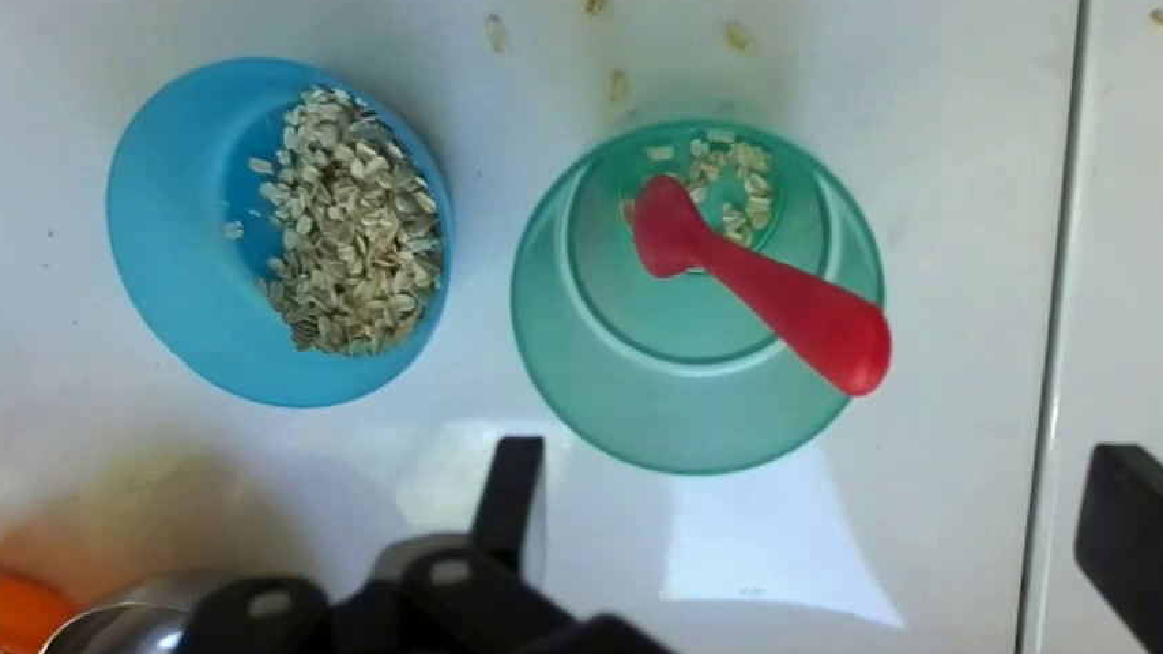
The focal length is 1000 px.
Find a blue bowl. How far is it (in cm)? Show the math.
Pixel: (206, 126)
Edges: (118, 144), (436, 320)
Apparent span = √((436 - 118)² + (320 - 144)²) = 363 px
True span ≈ 11.8 cm
Depth = focal length · true span / apparent span = 1000 · 11.8 / 363 = 32.5 cm
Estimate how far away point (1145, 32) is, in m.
0.33
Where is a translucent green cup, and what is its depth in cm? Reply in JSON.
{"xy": [665, 374], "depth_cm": 38.4}
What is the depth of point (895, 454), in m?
0.40
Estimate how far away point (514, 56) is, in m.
0.35
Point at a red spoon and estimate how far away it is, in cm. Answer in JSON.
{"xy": [823, 319], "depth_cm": 22.9}
